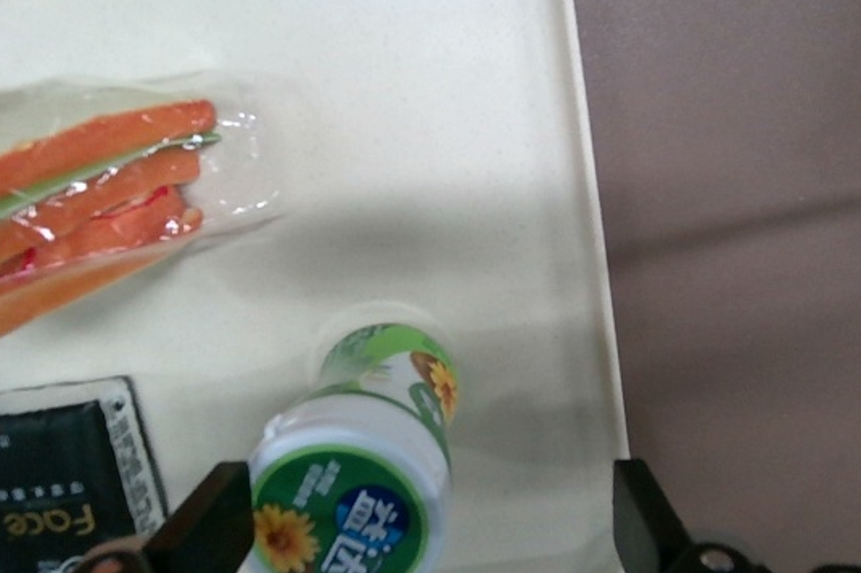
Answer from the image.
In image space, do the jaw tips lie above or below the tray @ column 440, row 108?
Below

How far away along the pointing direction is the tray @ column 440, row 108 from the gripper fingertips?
About 7 centimeters

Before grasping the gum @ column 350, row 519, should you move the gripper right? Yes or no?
No

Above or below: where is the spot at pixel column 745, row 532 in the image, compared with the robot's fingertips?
Below

